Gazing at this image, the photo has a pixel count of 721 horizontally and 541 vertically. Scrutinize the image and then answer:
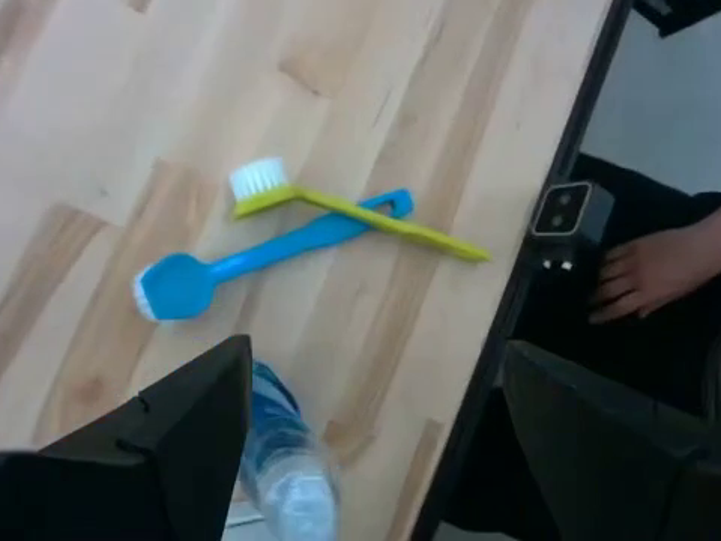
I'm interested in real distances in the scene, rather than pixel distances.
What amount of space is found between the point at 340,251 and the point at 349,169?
0.066 meters

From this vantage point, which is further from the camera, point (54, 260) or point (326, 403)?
point (326, 403)

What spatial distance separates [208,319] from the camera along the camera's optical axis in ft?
1.116

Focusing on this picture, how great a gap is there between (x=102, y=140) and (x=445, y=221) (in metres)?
0.267

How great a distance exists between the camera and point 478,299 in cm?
43.0

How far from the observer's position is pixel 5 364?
0.291 m

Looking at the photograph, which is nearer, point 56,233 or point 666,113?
point 56,233

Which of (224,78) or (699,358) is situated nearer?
(224,78)

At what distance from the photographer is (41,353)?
299 mm

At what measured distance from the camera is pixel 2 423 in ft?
0.952

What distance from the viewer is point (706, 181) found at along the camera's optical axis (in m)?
1.442

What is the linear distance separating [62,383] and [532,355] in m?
0.312

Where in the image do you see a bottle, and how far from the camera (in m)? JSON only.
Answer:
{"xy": [284, 457], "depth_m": 0.198}

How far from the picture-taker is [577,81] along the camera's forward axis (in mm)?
475

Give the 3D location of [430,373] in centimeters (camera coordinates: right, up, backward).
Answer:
(5.8, -8.7, -41.2)

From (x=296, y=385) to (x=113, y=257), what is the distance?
0.158 meters

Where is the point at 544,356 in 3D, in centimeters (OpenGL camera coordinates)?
(3.6, -1.7, -9.6)

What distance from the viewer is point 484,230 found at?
0.432 metres
